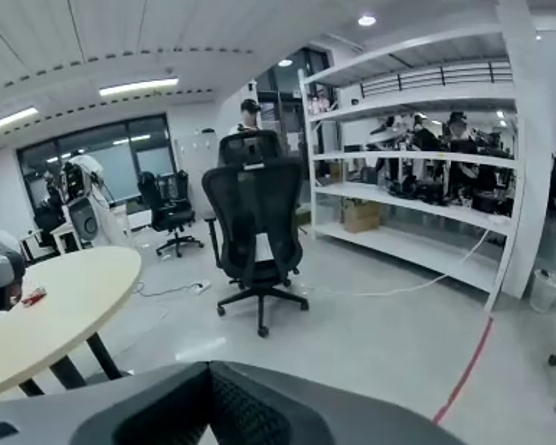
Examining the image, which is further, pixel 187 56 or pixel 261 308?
pixel 187 56

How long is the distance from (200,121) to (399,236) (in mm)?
4739

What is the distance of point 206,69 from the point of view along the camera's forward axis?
3583mm

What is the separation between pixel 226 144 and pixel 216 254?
784 mm

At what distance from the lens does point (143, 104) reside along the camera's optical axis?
405.6 centimetres

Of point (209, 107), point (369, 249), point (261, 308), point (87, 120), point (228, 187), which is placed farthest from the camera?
point (209, 107)

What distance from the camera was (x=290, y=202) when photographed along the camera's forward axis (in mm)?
1244

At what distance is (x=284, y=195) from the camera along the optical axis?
3.970ft

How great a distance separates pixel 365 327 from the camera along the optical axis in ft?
4.584

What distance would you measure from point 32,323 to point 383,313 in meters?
1.921

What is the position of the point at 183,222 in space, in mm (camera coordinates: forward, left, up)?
(2778, 1263, 20)

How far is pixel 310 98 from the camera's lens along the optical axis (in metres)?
2.545

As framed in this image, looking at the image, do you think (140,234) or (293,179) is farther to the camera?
(140,234)

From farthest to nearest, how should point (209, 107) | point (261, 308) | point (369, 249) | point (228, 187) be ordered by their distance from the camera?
point (209, 107) > point (369, 249) > point (261, 308) > point (228, 187)

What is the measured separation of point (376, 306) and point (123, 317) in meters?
2.075

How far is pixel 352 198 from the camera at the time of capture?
2481 millimetres

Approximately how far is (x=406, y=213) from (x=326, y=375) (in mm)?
2820

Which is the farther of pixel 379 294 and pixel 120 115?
pixel 120 115

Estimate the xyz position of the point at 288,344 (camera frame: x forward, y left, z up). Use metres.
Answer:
(1.263, -0.099, -0.750)

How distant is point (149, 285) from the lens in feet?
6.373

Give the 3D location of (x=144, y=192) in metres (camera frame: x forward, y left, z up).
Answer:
(2.546, 1.730, 0.454)

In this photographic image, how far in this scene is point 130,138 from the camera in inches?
163.94

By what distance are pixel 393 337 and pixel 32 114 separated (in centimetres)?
596.9
